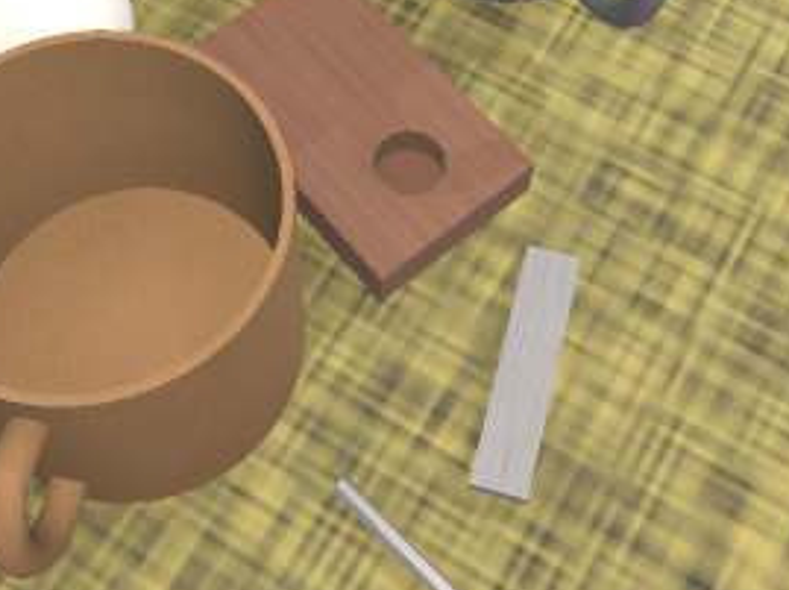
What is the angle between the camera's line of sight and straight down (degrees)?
23
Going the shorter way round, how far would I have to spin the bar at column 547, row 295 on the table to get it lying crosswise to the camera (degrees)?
75
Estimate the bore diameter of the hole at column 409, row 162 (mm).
22
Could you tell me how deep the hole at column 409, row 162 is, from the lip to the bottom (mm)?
11
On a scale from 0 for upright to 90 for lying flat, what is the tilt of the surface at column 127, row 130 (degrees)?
0
